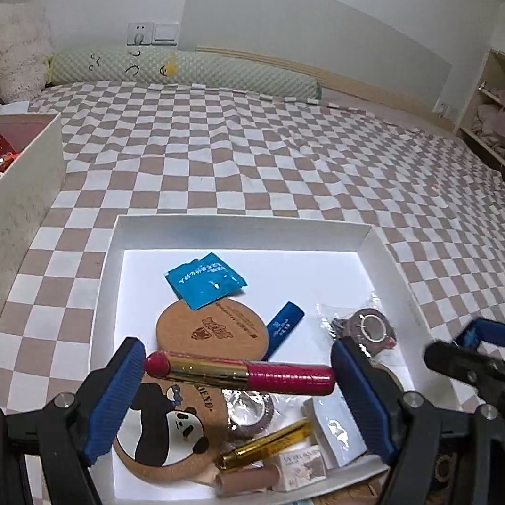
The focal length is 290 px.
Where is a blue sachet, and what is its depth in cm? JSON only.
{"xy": [205, 279], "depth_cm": 29.3}
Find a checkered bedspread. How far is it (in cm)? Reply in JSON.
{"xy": [262, 154], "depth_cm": 50.3}
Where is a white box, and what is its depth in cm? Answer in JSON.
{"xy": [2, 248], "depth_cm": 22.3}
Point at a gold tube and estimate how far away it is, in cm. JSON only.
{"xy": [266, 443], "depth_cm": 18.3}
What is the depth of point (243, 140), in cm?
52.9
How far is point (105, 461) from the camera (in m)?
0.16
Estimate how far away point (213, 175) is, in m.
0.43
